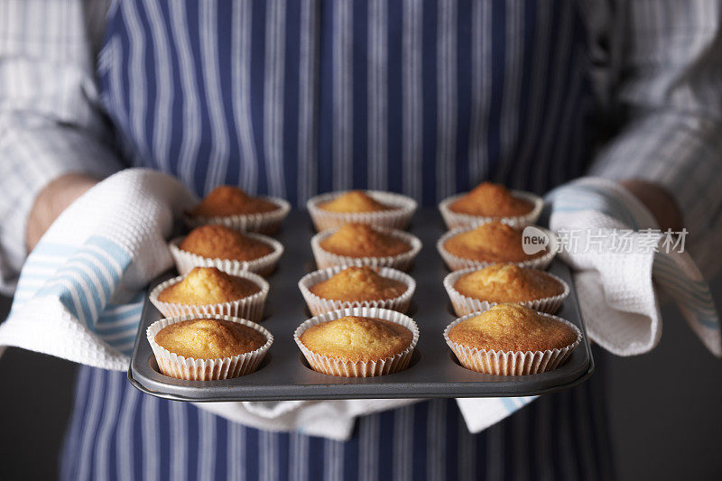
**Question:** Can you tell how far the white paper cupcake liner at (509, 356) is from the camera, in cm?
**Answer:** 68.6

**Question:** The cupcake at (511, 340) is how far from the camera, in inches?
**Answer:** 27.2

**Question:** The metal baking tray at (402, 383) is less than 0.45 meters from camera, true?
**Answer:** No

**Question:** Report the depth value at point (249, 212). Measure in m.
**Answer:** 0.885

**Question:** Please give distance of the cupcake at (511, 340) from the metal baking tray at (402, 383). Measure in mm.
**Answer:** 74

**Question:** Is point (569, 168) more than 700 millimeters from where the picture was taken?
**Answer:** Yes

